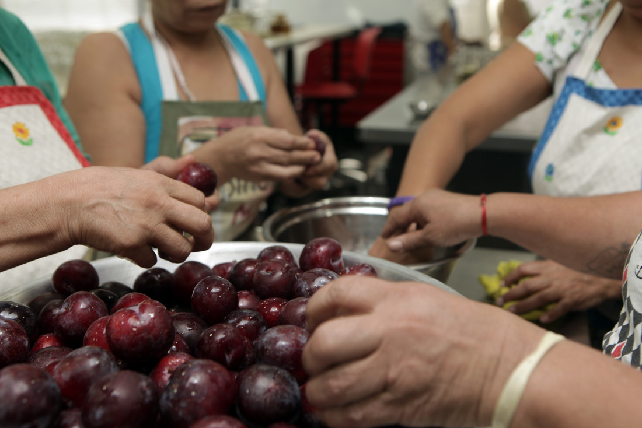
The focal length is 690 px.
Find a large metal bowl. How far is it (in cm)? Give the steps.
Position in the image: (215, 258)
Endpoints: (0, 296), (453, 290)
Apparent span = √((453 − 0)² + (296 − 290)²) = 453 px
Real span ≈ 46.0 cm
Distance = focal length × real span / apparent span = 690 × 46.0 / 453 = 70.1 cm
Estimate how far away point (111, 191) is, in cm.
60.3
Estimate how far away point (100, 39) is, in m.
1.040
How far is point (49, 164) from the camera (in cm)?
79.3
